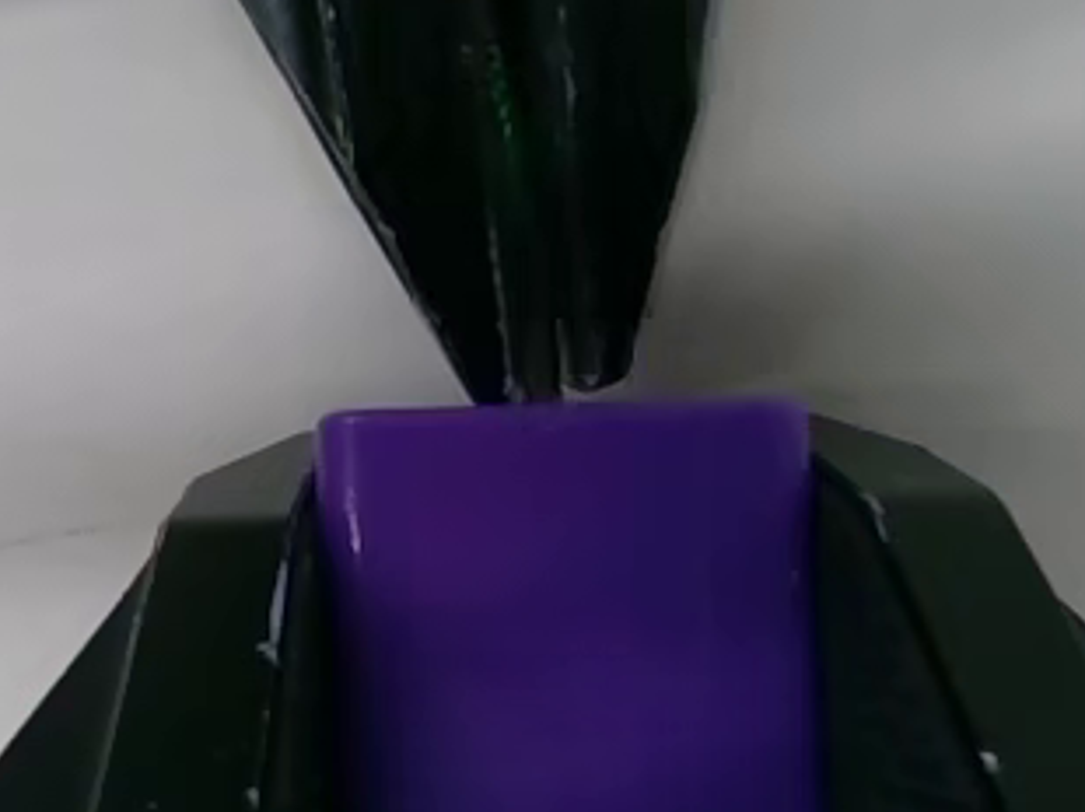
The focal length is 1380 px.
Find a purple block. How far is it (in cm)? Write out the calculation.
Pixel: (568, 586)
Edge pixels: (337, 670), (813, 652)
Size in pixels = √((813 - 337)² + (670 - 652)²) = 476 px
Actual size ≈ 2.6 cm
Distance = focal length × actual size / size in pixels = 1380 × 2.6 / 476 = 7.5 cm
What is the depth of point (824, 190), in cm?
10.3
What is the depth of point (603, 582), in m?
0.076
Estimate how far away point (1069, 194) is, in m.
0.103
